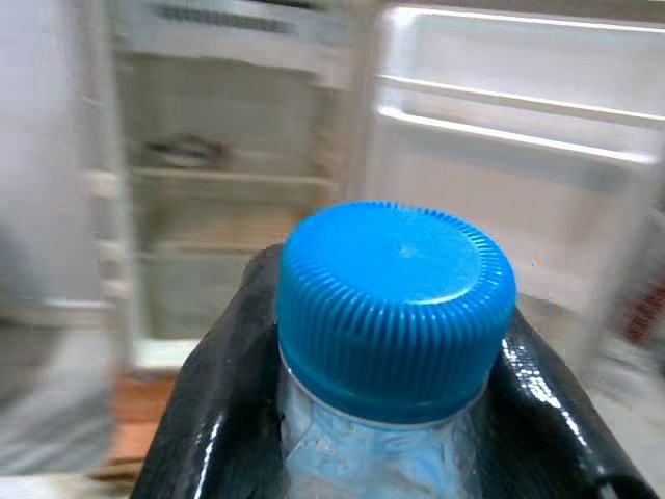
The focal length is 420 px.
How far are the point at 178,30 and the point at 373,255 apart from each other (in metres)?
0.77

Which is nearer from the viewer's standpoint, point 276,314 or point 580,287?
point 276,314

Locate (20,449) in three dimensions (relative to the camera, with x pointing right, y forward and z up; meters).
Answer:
(-0.694, 0.938, -0.457)

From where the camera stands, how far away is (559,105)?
51.1 centimetres

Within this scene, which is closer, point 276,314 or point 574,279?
point 276,314

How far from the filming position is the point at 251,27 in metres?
0.71

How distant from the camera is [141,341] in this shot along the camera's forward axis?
2.870ft

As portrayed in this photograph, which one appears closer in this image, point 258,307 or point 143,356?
point 258,307

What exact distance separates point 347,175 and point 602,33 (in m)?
0.41

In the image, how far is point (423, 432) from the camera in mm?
60

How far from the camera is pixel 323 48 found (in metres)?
0.74

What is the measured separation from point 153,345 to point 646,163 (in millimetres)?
932

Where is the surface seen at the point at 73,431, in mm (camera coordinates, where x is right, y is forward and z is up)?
(-607, 983, -440)

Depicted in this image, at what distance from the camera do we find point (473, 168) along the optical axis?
0.63 m

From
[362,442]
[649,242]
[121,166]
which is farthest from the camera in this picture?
[121,166]

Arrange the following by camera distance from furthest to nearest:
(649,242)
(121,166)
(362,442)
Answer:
(121,166) → (649,242) → (362,442)

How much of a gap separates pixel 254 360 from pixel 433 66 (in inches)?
24.27

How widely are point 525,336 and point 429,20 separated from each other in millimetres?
612

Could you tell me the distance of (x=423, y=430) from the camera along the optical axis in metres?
0.06

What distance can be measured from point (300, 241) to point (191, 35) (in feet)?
2.50

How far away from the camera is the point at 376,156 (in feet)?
2.00

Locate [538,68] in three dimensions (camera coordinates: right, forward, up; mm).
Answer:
(264, 539, 225)

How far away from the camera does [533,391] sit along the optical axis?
0.06 m
